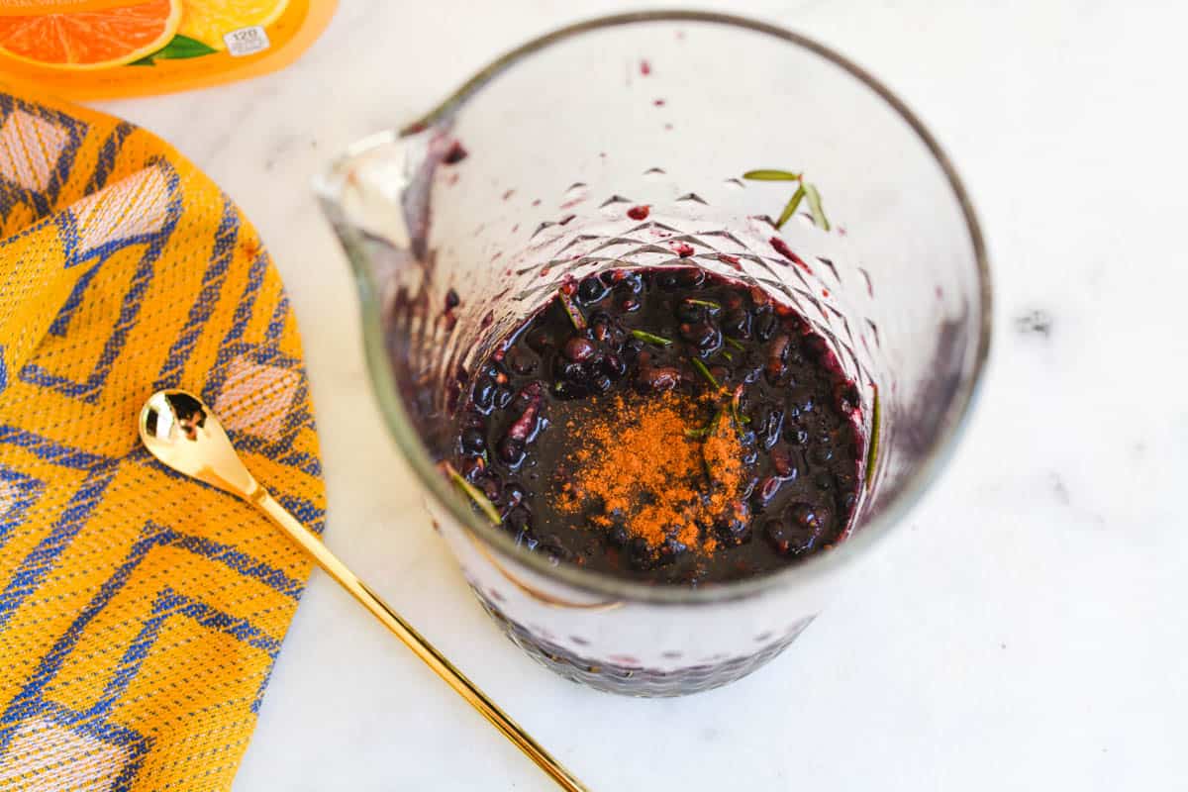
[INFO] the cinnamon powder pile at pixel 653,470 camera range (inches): 13
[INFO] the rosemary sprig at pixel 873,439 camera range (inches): 13
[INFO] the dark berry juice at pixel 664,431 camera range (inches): 13
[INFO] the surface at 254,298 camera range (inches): 15
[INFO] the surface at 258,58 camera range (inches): 16
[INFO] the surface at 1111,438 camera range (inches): 15
